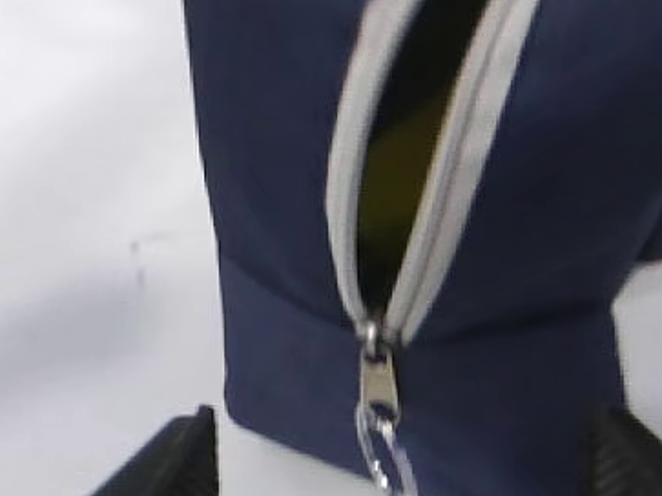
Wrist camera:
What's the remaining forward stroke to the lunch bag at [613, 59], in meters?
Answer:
approximately 0.050m
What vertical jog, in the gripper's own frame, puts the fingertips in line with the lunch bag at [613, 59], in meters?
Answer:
up 0.045m
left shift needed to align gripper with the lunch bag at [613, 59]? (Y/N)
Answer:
N
